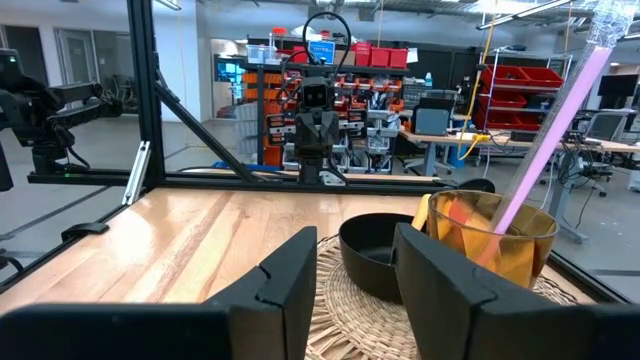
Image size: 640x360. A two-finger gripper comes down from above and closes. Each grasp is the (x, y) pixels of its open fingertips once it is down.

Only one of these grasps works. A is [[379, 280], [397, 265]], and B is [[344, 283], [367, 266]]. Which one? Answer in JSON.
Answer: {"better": "B", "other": "misses"}

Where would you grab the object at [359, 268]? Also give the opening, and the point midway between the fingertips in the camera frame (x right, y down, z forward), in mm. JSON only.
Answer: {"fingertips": [[378, 302], [398, 278]], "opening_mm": 55, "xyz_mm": [75, 120, 357]}

